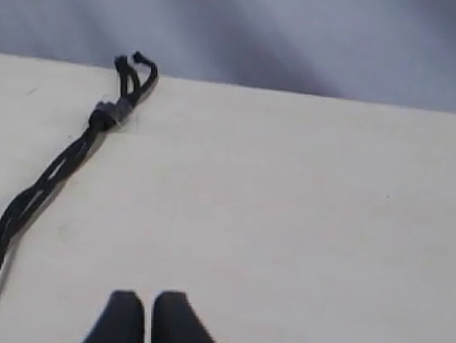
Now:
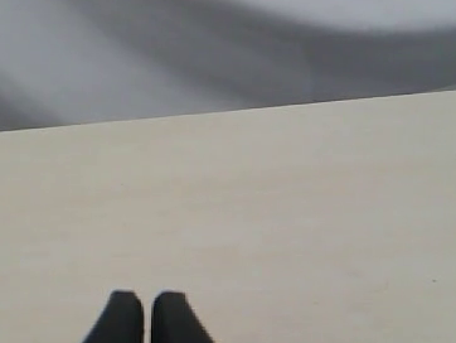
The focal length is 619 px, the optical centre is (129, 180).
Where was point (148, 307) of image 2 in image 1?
on the gripper
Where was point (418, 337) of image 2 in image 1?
out of view
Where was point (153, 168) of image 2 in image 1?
[430, 184]
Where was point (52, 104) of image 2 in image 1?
[307, 51]
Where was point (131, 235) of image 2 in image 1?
[395, 269]
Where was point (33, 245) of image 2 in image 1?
[280, 247]
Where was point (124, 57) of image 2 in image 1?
[407, 14]
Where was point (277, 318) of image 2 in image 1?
out of view
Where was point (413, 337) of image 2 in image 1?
out of view
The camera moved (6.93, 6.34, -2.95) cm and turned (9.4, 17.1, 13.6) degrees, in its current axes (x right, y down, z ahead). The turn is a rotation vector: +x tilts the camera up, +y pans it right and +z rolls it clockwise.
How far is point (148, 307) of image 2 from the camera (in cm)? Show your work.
Match in image 1: it moves with the camera, so can't triangulate
Depth by eye ≈ 10.8 cm
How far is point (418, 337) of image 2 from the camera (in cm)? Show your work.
Match in image 1: out of view, so can't triangulate
Depth by eye ≈ 37.1 cm
